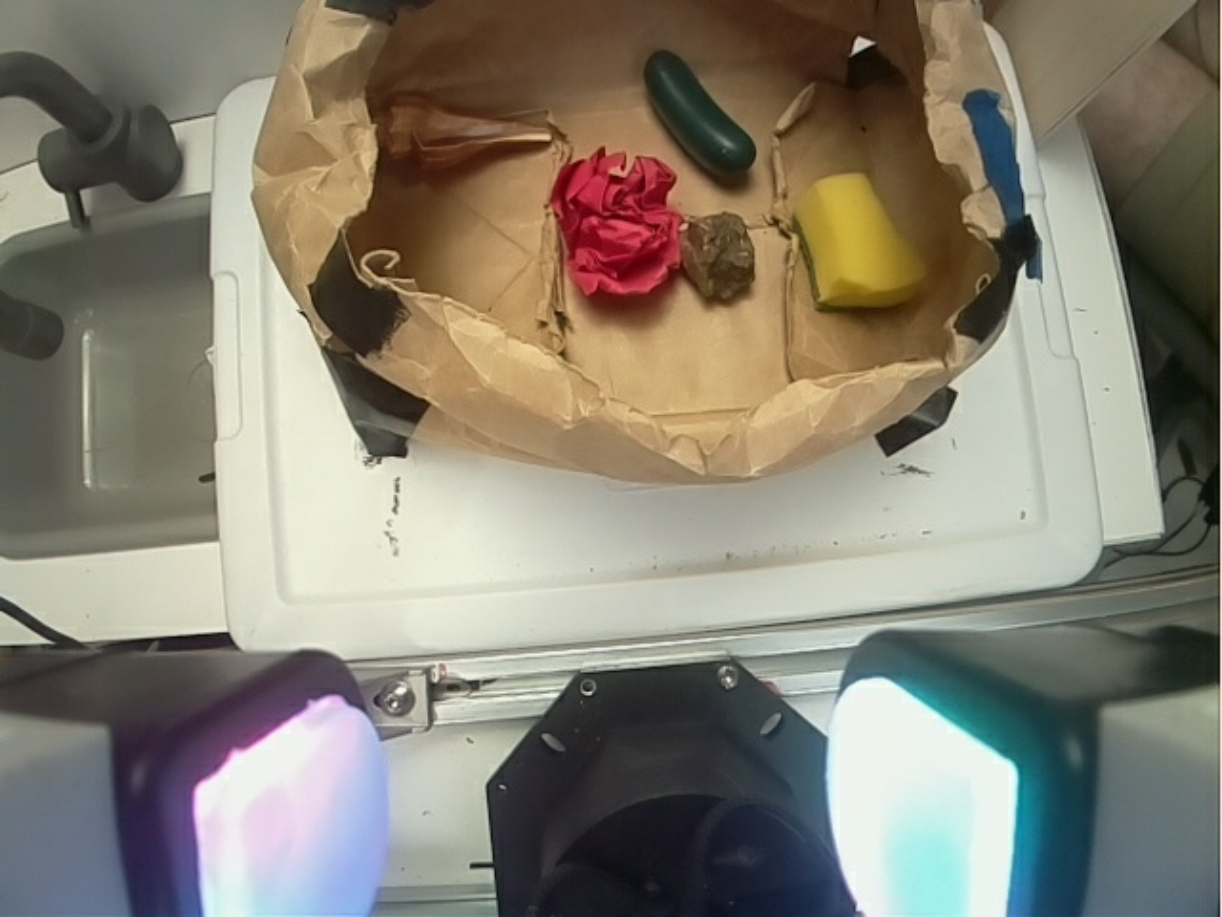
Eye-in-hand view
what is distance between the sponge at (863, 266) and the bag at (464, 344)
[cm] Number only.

18

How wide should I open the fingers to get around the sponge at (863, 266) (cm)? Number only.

4

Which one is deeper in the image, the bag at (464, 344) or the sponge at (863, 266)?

sponge

